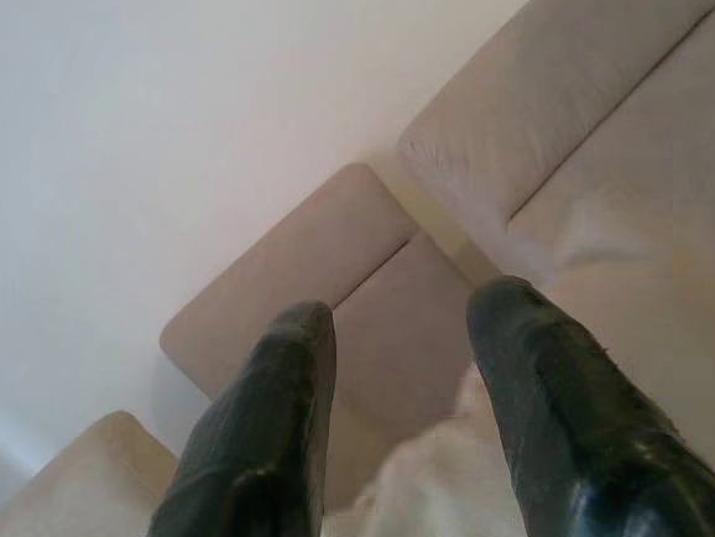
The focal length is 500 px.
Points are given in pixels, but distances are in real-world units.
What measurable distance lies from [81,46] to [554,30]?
82.3cm

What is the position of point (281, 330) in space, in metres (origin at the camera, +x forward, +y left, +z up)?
(0.081, 0.012, -0.010)

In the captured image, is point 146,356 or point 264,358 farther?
point 146,356

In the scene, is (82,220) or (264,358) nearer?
(264,358)

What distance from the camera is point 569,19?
2.847 feet

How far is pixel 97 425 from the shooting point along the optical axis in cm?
65.8

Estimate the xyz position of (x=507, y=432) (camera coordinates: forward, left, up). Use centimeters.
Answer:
(7.7, -2.3, -2.5)

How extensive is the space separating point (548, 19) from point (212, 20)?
59.9 cm

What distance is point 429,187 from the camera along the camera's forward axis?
772 mm

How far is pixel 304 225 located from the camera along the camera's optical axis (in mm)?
926

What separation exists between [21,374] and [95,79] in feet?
1.778

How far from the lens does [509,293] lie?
0.095 metres

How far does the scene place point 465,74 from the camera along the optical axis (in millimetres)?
820

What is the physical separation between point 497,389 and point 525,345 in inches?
0.45

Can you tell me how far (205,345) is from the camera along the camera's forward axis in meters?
0.891

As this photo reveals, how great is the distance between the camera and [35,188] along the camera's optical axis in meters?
0.867

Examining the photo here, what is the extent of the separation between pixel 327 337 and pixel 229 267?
2.935ft

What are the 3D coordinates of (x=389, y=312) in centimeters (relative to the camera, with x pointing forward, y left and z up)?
(91.2, -5.7, -8.0)

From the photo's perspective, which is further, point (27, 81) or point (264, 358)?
point (27, 81)

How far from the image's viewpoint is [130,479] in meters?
0.608

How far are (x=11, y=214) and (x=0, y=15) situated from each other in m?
0.333
